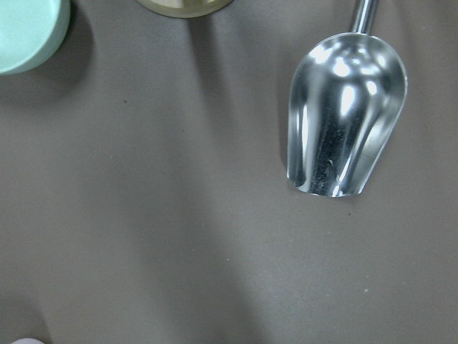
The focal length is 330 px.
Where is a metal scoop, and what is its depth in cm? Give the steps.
Position in the image: (343, 122)
Edge pixels: (290, 89), (404, 105)
Size in the image = √((404 - 290)² + (105 - 89)²) = 115 px
Real size ≈ 10.7 cm
Distance from the camera = focal length · real size / size in the image = 330 · 10.7 / 115 = 30.7 cm
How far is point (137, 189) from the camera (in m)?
0.342
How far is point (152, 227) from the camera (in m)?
0.345
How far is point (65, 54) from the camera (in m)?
0.336
